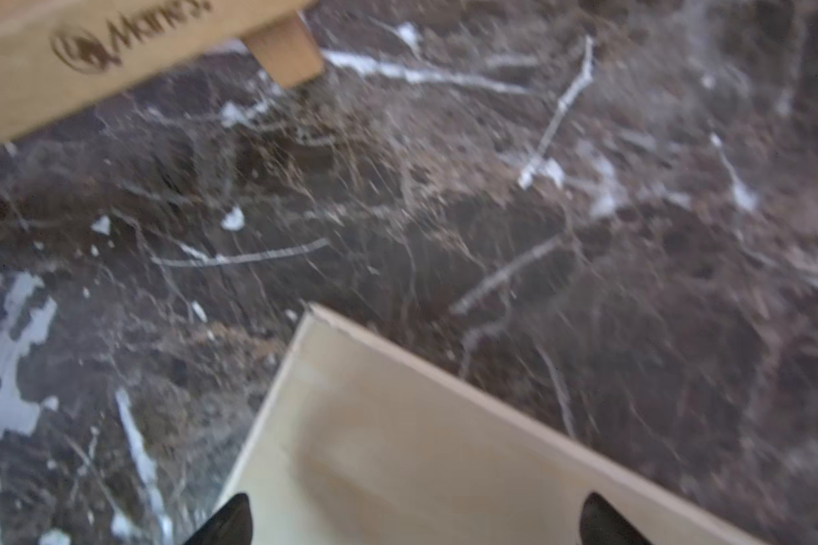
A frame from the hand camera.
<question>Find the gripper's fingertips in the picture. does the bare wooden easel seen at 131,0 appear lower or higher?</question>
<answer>higher</answer>
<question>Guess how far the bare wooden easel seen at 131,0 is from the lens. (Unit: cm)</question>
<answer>8.4 centimeters</answer>
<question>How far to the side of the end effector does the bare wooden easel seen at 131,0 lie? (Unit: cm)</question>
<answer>left 6.9 centimeters</answer>
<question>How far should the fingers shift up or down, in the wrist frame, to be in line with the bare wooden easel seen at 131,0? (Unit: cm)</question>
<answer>up 10.0 centimeters</answer>
